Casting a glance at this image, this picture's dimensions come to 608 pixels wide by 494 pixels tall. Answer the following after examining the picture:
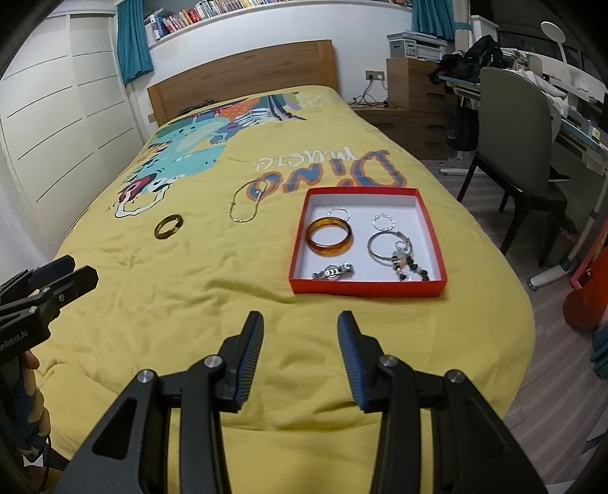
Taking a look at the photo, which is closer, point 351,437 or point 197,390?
point 197,390

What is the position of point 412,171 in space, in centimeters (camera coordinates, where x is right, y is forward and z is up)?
(28.1, 51.1, 21.2)

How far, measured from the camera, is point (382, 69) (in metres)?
1.386

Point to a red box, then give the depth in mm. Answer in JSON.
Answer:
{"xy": [365, 285], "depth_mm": 270}

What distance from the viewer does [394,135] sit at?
147.8cm

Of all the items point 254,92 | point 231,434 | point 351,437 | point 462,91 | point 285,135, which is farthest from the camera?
point 254,92

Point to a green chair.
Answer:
(517, 133)

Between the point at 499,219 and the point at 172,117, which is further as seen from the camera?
the point at 172,117

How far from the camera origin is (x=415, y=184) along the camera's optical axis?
464 mm

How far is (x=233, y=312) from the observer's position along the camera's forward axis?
0.302 m

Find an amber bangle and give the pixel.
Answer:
[329, 235]

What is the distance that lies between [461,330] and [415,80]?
172.7cm

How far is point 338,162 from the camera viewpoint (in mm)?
553

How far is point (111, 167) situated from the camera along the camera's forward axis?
49.42 inches

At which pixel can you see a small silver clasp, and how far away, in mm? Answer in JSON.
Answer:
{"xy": [333, 272], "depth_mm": 322}

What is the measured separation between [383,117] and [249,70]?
1.080 metres

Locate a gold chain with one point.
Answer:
[247,203]

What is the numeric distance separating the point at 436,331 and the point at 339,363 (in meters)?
0.122

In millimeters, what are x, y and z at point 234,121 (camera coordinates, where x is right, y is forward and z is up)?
(-387, 1158, 782)

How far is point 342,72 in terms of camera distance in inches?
56.39

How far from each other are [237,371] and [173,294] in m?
0.319

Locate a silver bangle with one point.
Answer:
(388, 245)

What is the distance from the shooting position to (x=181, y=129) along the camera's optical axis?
1.264m
